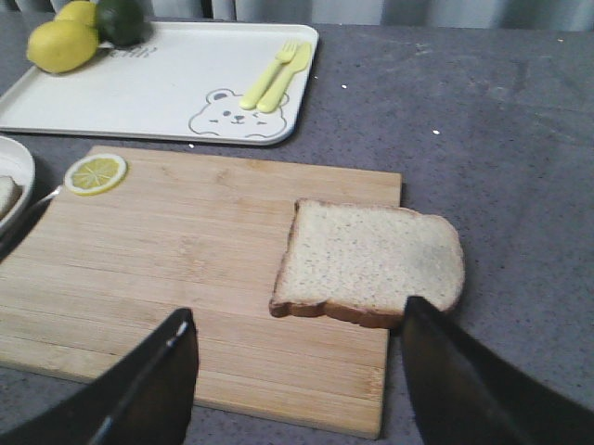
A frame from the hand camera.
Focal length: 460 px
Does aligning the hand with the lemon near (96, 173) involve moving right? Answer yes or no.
No.
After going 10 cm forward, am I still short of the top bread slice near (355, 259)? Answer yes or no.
Yes.
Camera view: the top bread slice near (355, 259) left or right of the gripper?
Should be right.
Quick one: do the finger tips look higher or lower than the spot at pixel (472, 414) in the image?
In the image, the finger tips appear higher than the spot at pixel (472, 414).
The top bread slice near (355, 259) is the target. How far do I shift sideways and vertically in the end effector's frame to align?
Shift 0.043 m to the right and 0.088 m down.
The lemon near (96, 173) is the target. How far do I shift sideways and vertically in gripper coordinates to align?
The sideways and vertical offset from the gripper's axis to the lemon near (96, 173) is 0.201 m to the left and 0.053 m down.
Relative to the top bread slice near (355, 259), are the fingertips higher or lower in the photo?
In the photo, the fingertips appear lower than the top bread slice near (355, 259).
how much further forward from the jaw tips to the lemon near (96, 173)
Something like 0.339 m.
